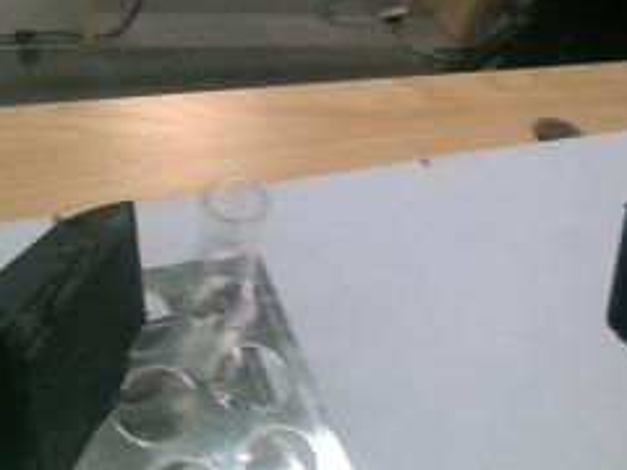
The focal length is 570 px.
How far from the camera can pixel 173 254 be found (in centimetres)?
25.3

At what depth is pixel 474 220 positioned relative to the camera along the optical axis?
31.2 cm

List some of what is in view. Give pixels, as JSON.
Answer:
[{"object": "clear open tube", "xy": [233, 233]}]

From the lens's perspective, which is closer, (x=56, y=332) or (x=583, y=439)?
(x=56, y=332)

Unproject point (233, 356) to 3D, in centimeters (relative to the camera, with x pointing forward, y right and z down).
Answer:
(14.8, -2.1, 3.1)

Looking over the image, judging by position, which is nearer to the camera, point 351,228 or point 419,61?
point 351,228

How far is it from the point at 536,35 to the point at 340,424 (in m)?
1.403

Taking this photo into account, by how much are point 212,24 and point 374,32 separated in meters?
0.514

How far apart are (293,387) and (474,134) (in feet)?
0.985

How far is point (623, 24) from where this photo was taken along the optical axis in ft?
4.195

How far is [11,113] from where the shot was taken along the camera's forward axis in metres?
0.315

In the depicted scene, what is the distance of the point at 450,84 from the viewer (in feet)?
1.431

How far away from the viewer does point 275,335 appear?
0.507ft

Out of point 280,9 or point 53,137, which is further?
point 280,9

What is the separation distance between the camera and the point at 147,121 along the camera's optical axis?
33.5cm

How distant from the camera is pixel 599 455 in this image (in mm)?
237

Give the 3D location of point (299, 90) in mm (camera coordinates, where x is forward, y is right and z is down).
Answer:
(387, -10, -99)

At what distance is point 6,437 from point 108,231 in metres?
0.031
